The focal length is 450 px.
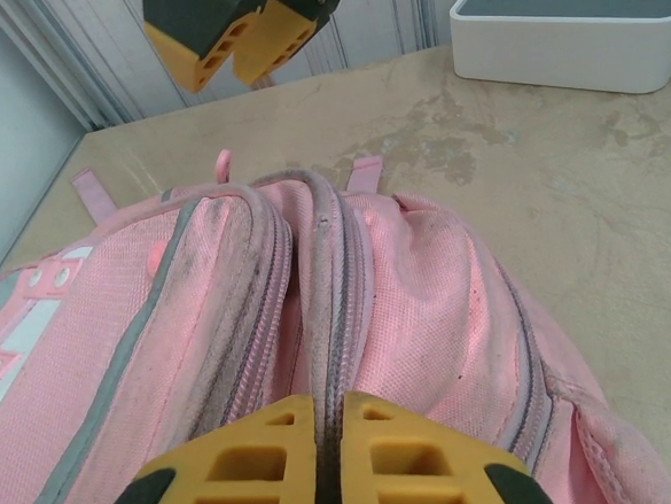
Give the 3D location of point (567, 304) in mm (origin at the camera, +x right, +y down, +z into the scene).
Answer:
(137, 31, 268)

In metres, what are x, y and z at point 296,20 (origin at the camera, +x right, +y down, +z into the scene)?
(-0.025, -0.146, 0.278)

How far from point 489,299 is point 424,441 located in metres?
0.060

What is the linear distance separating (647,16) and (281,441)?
397mm

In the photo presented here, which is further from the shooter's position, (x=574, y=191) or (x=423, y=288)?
(x=574, y=191)

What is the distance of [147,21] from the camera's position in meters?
0.216

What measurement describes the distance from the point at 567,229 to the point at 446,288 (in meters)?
0.226

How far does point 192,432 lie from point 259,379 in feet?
0.070

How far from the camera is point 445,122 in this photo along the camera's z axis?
40.5 cm

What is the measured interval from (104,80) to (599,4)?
1.921ft

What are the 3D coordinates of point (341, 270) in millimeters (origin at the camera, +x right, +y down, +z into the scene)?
(1, 4, 105)

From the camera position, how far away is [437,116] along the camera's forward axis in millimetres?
413

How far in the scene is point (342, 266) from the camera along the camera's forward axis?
0.106 metres

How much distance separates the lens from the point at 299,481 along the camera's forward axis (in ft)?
0.199

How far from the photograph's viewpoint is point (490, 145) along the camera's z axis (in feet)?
1.218

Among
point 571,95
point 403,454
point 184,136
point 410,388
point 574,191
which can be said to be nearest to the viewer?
point 403,454

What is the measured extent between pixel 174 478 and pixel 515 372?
9.4 cm

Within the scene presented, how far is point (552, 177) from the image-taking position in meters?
0.332

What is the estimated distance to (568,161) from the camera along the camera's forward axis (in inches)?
13.27

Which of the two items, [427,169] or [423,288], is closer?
[423,288]

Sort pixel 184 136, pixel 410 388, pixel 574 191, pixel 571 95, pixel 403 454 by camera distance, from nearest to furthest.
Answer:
pixel 403 454 → pixel 410 388 → pixel 574 191 → pixel 571 95 → pixel 184 136

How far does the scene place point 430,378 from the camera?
10.6cm

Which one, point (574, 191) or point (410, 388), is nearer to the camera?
point (410, 388)
